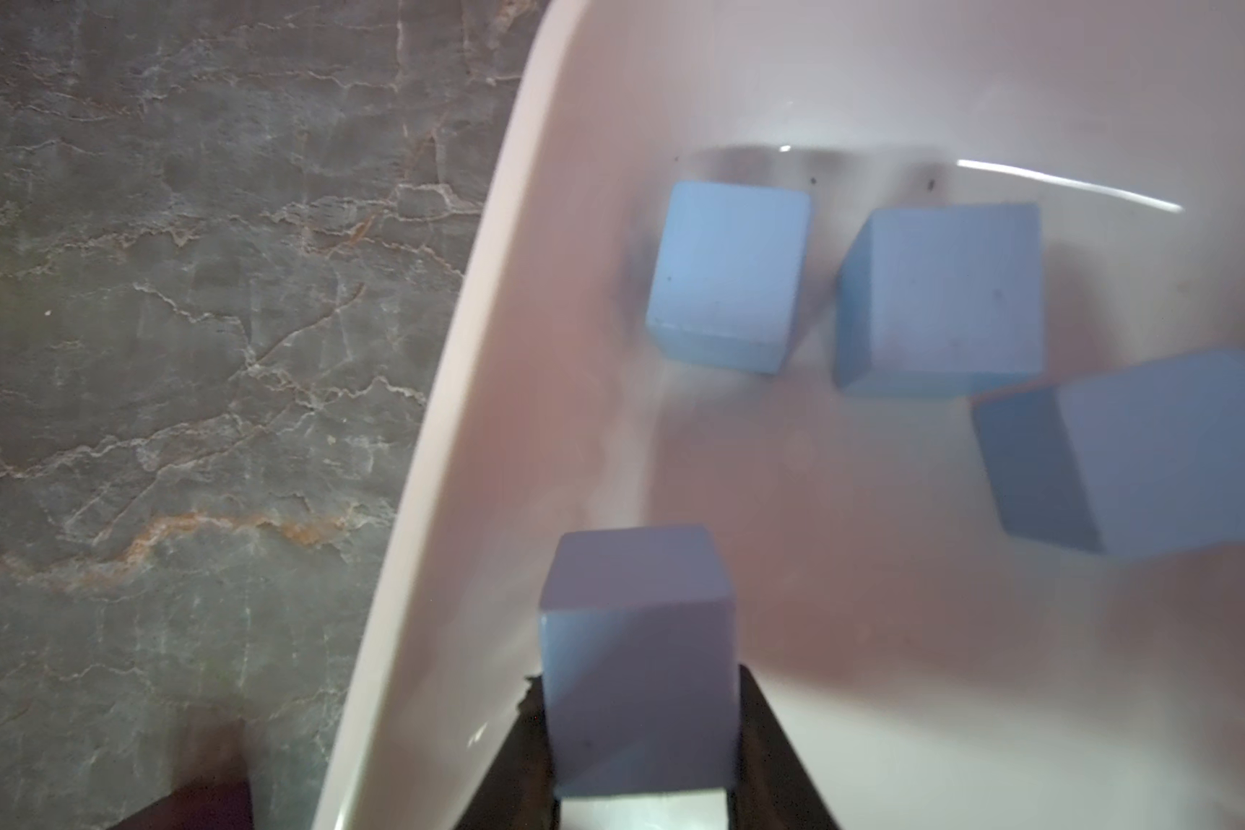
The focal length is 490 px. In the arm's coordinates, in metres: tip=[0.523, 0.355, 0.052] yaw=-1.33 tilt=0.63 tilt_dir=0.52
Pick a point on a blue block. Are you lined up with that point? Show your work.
Blue block: pixel (638, 645)
Where the gripper would land if lowered straight down: (638, 702)
Error right in the picture: about 0.005 m
Error up in the picture: about 0.017 m
Picture right, in the arm's axes = (cos(yaw), sin(yaw)) = (cos(-1.33), sin(-1.33)) = (0.238, -0.971)
Picture up, in the arm's axes = (-sin(yaw), cos(yaw)) = (0.971, 0.238)
Move = error right * picture right + error up * picture up = 0.005 * (0.238, -0.971) + 0.017 * (0.971, 0.238) = (0.018, -0.001) m
New position = tip + move = (0.523, 0.355) + (0.018, -0.001) = (0.541, 0.354) m
Length of the move = sqrt(0.018^2 + (-0.001)^2) = 0.018 m
Lined up (within 0.02 m)? 0.018 < 0.02, so yes
